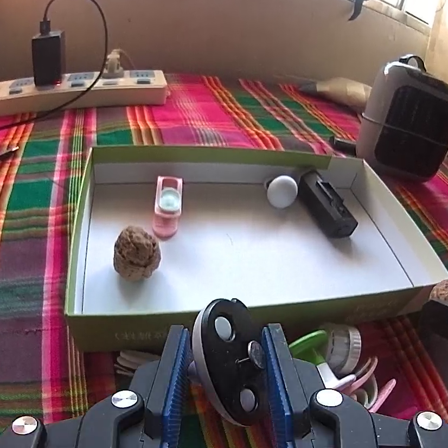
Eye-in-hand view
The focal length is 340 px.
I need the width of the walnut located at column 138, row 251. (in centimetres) 2.6 centimetres
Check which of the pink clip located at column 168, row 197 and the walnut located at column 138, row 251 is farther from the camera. The pink clip
